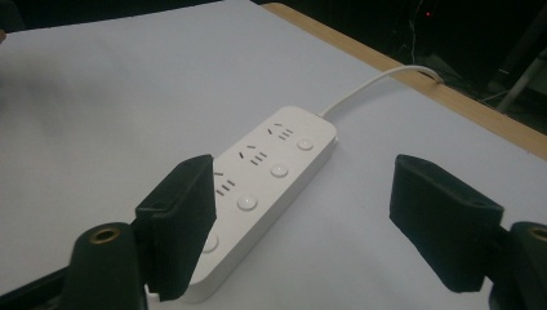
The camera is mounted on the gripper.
**Question:** What distance is the strip at (278, 151) from the camera at?
A) 28 inches
B) 17 inches
C) 6 inches
D) 10 inches
**Answer:** D

**Question:** Pick the nearer of the spot at pixel (377, 156) and the spot at pixel (43, 58).
A) the spot at pixel (43, 58)
B) the spot at pixel (377, 156)
**Answer:** B

**Question:** How far does the spot at pixel (481, 189) lie from the point of view of this shot?
A) 11 inches
B) 7 inches
C) 4 inches
D) 18 inches
**Answer:** A

